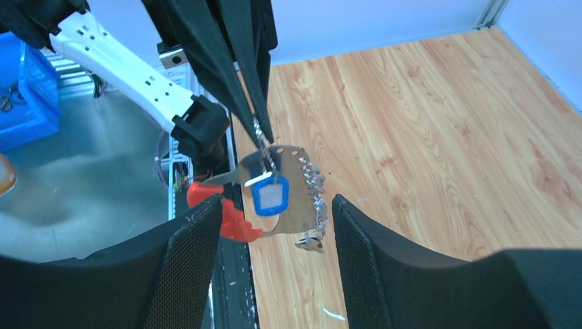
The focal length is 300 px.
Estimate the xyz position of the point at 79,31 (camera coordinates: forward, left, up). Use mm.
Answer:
(399, 284, 179)

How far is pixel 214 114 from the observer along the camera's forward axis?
468 millimetres

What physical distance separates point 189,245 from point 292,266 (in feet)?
1.32

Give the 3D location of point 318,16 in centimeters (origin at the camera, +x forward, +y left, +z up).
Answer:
(70.5, -7.3, 35.0)

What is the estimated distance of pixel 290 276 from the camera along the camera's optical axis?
465mm

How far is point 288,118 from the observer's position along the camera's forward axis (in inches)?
24.84

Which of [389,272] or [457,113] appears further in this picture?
[457,113]

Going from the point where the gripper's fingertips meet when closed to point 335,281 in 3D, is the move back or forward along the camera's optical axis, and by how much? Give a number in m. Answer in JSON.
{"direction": "forward", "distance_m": 0.309}

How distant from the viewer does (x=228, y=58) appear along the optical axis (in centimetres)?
14.6

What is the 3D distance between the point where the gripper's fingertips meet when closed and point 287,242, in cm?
36.3

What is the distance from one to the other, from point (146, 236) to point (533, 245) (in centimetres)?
59.3

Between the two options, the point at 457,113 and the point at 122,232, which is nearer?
the point at 122,232

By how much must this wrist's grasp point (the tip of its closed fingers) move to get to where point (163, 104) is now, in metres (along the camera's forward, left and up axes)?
(0.285, 0.178, 0.105)

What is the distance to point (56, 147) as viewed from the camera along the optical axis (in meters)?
0.62

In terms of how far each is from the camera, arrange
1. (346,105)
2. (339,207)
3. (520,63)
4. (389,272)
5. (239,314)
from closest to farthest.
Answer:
1. (389,272)
2. (339,207)
3. (239,314)
4. (346,105)
5. (520,63)

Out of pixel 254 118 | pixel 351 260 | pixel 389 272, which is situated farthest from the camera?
pixel 254 118

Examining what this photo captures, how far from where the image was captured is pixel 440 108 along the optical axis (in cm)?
62.7

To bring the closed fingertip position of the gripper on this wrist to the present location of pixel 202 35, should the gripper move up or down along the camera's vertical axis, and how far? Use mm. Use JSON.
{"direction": "up", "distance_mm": 81}

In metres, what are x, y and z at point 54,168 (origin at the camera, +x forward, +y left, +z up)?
(0.591, 0.472, -0.011)

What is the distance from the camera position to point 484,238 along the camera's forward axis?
48.1 cm

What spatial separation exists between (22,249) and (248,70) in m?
0.60

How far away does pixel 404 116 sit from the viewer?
620 millimetres

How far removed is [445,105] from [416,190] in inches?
8.88

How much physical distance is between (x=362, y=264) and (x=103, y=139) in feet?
2.25

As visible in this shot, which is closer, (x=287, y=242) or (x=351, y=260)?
(x=351, y=260)

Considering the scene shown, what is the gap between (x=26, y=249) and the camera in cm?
50.6

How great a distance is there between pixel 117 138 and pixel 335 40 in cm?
57.2
